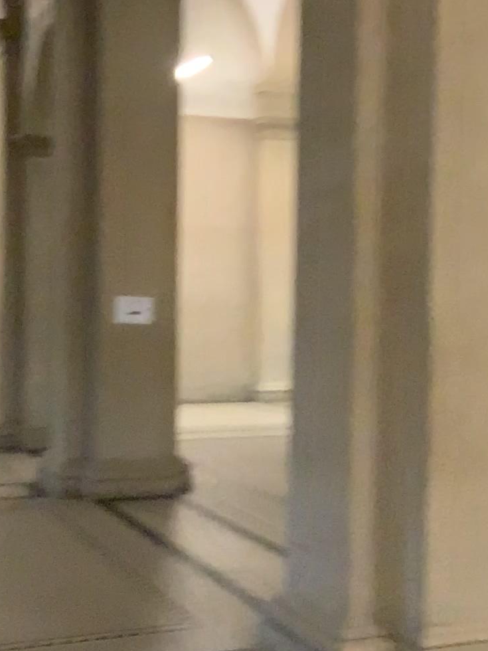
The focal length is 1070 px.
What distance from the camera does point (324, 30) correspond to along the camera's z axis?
422cm

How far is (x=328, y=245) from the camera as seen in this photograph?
13.8 feet

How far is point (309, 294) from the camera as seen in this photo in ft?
14.1

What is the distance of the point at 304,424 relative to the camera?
14.3 feet

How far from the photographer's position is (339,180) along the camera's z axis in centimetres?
419

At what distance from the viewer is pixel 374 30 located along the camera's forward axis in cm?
414

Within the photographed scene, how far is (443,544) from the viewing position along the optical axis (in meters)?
4.15

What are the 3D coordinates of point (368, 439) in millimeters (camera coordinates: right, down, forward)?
(486, 444, 4173)

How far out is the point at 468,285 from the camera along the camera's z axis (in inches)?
164

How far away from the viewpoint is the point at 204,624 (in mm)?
4901
